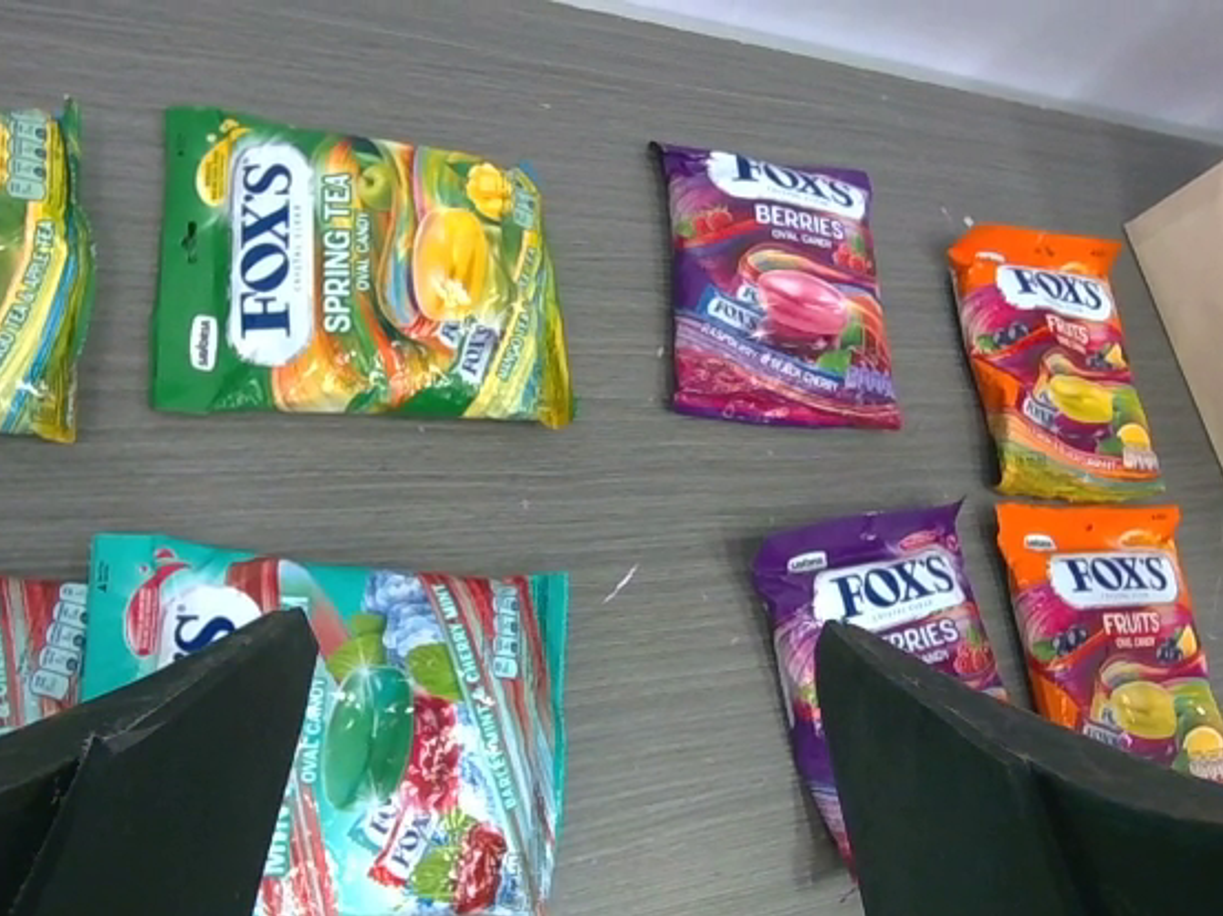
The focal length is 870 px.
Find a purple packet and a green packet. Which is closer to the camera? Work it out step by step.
Purple packet: at (781, 341), depth ≈ 43.3 cm
Green packet: at (348, 275), depth ≈ 35.3 cm
Depths: 35.3 < 43.3
Closer to the camera: green packet
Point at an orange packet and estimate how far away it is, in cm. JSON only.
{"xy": [1038, 308], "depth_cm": 51.2}
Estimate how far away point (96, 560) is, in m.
0.302
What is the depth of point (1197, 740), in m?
0.464
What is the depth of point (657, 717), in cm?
38.0
